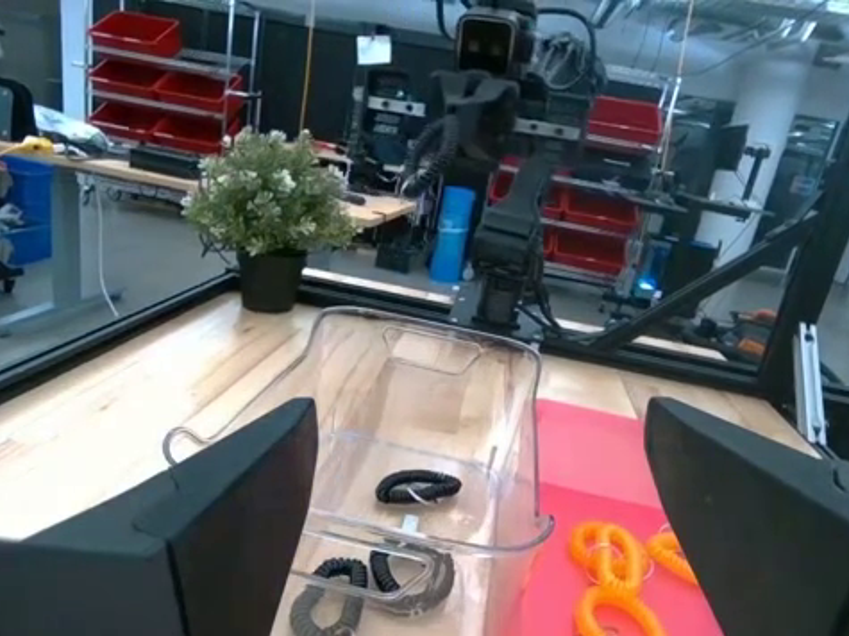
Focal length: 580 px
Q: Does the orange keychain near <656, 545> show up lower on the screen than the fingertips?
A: Yes.
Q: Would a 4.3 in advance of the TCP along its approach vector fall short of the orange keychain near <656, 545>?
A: yes
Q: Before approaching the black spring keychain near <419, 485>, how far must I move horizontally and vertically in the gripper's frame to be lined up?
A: You'd move 2.2 cm left and 20.2 cm down.
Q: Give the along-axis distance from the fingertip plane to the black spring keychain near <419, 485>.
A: That'd be 26.9 cm.
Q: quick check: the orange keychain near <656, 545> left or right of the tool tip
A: Right for the orange keychain near <656, 545>.
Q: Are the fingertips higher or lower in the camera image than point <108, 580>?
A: The fingertips are higher in the camera image.
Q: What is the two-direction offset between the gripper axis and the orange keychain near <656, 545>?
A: Move the gripper 14.6 cm right and 22.8 cm down.
